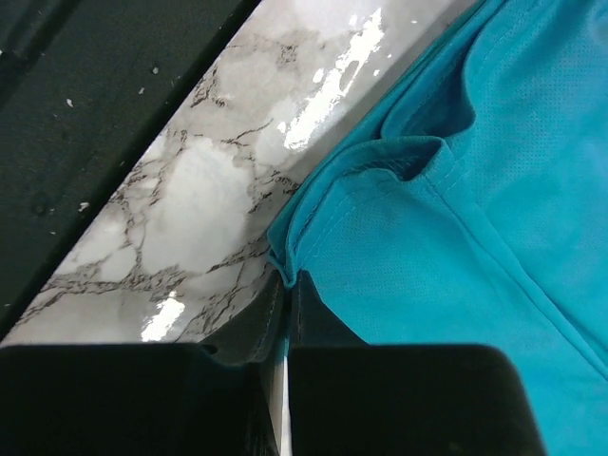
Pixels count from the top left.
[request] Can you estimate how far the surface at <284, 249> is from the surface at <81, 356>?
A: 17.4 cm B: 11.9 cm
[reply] B: 11.9 cm
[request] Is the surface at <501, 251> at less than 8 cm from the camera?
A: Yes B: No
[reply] B: No
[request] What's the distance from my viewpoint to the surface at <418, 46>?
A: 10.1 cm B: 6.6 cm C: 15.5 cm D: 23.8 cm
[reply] C: 15.5 cm
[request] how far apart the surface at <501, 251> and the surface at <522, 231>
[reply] 1.5 cm
